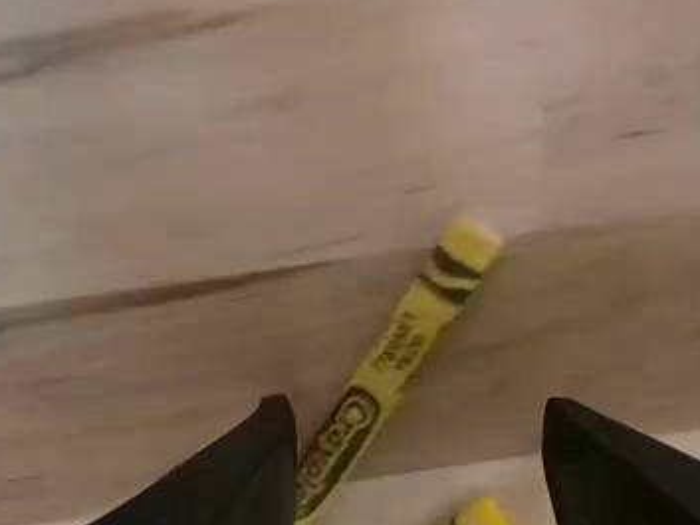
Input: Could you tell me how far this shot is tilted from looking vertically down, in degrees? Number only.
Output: 22
